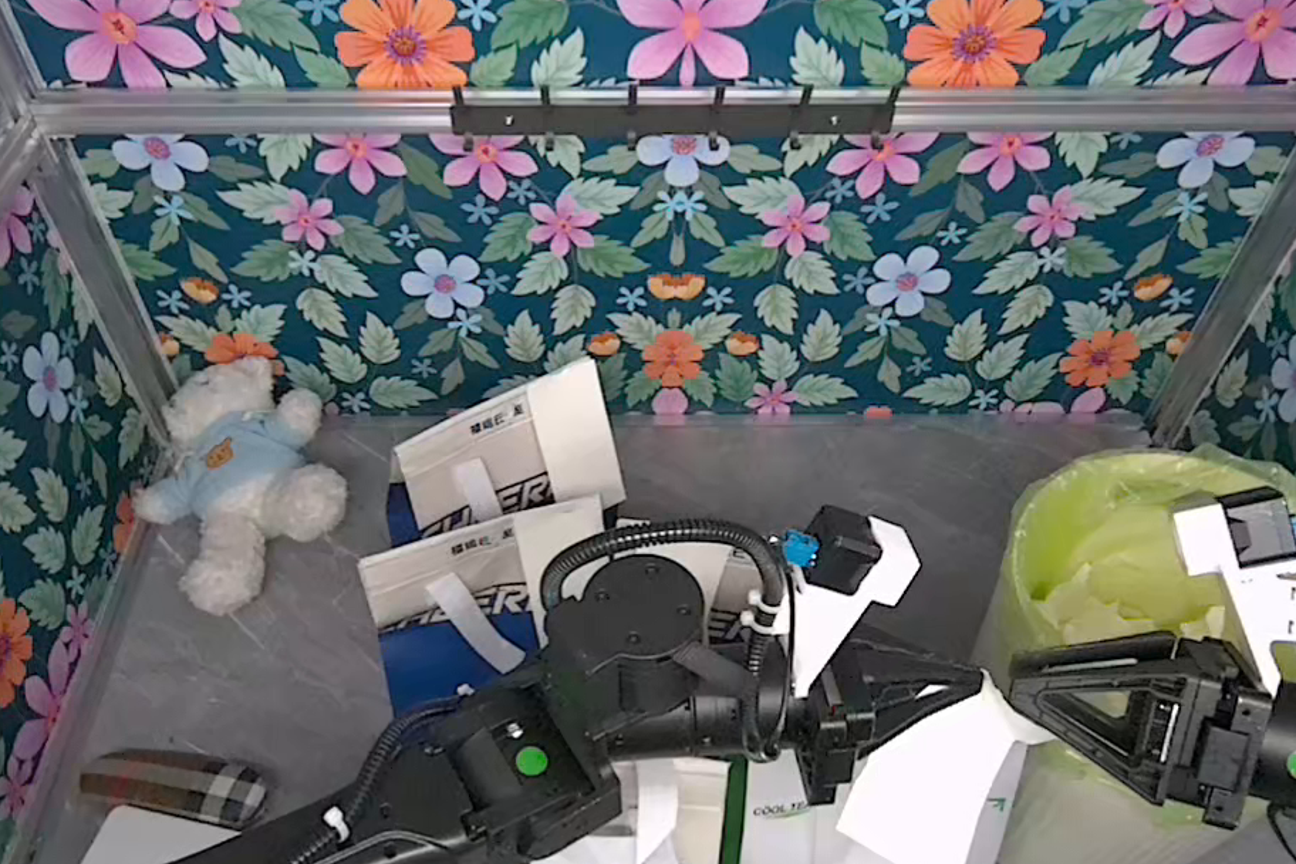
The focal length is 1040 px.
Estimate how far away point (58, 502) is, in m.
1.05
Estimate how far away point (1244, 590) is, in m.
0.47
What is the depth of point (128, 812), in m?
0.88
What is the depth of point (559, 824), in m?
0.50
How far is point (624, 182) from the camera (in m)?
1.03
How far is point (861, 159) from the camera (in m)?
1.01
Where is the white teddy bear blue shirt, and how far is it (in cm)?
(245, 478), 107.1 cm
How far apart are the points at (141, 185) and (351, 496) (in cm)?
37.2
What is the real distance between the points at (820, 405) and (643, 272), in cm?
28.6
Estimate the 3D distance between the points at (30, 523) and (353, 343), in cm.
37.8
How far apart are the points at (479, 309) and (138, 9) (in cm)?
41.9
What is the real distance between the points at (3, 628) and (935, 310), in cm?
99.9
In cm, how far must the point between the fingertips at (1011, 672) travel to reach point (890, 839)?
11.3
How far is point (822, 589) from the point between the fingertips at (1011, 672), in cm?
11.5
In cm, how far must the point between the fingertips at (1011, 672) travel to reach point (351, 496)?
69.0
